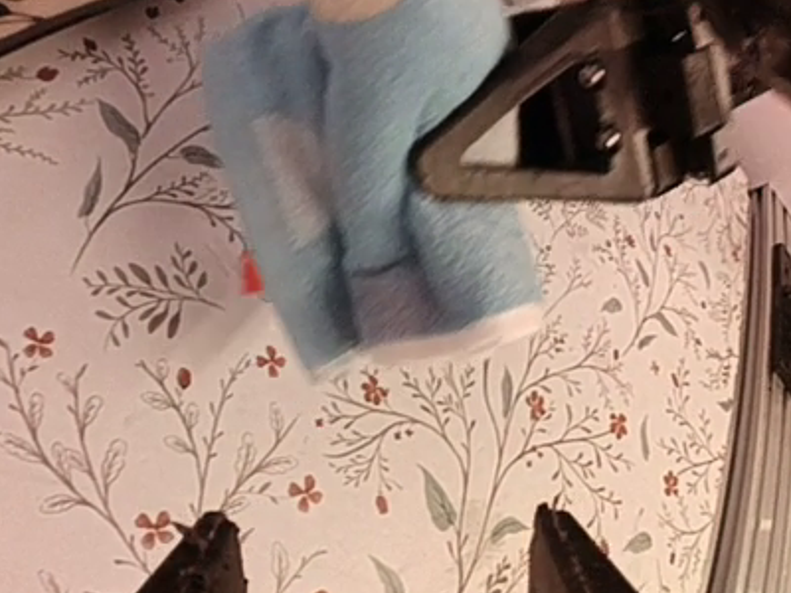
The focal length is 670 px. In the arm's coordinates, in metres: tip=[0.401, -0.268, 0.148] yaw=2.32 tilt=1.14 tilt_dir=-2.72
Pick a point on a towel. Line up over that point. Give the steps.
Towel: at (327, 84)
Spot straight below the gripper: (138, 558)
Offset right in the picture ≈ 0.007 m
Offset up in the picture ≈ 0.128 m
Picture right, in the arm's axes = (cos(yaw), sin(yaw)) = (cos(2.32), sin(2.32)) = (-0.681, 0.732)
Picture up, in the arm's axes = (-sin(yaw), cos(yaw)) = (-0.732, -0.681)
Move = offset right × picture right + offset up × picture up = 0.007 × (-0.681, 0.732) + 0.128 × (-0.732, -0.681) = (-0.098, -0.082) m
Goal = tip + move = (0.401, -0.268) + (-0.098, -0.082) = (0.303, -0.350) m
Length of the move = √((-0.098)² + (-0.082)²) = 0.128 m
Lined up already (within 0.02 m)? 0.128 ≥ 0.02, so no
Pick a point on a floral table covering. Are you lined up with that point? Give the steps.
Floral table covering: at (20, 364)
Spot straight below the gripper: (138, 558)
Offset right in the picture ≈ -0.050 m
Offset up in the picture ≈ 0.058 m
Picture right, in the arm's axes = (cos(yaw), sin(yaw)) = (cos(2.32), sin(2.32)) = (-0.681, 0.732)
Picture up, in the arm's axes = (-sin(yaw), cos(yaw)) = (-0.732, -0.681)
Move = offset right × picture right + offset up × picture up = -0.050 × (-0.681, 0.732) + 0.058 × (-0.732, -0.681) = (-0.008, -0.076) m
Goal = tip + move = (0.401, -0.268) + (-0.008, -0.076) = (0.393, -0.344) m
Length of the move = √((-0.008)² + (-0.076)²) = 0.076 m
Lined up (within 0.02 m)? 0.076 ≥ 0.02, so no
